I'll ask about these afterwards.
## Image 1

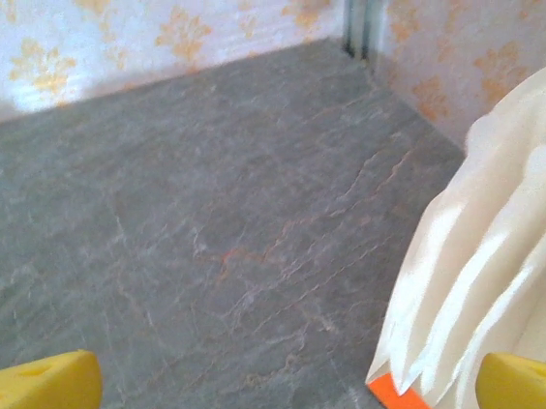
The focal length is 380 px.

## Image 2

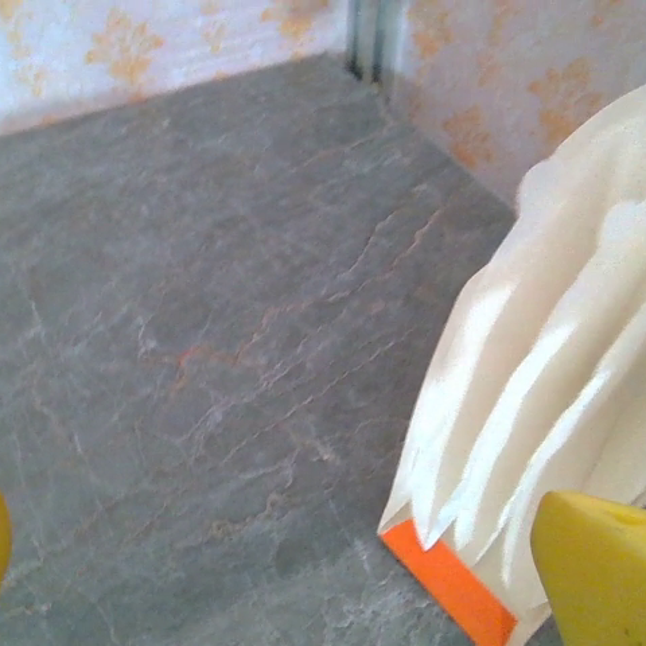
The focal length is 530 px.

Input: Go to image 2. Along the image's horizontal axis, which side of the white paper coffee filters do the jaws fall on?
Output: left
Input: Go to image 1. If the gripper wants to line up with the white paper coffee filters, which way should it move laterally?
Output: right
